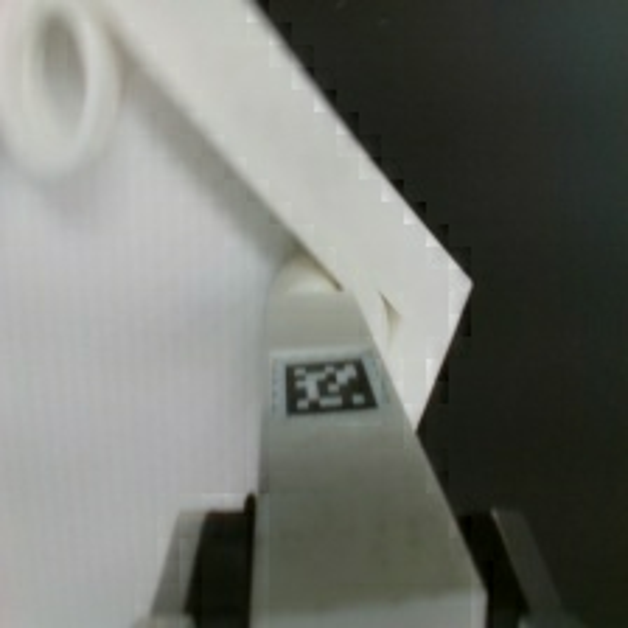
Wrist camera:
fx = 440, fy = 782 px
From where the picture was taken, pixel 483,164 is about nineteen centimetres away.
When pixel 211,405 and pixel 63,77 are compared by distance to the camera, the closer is pixel 63,77.
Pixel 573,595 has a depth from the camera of twenty-three centimetres.
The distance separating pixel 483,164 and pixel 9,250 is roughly nineteen centimetres.
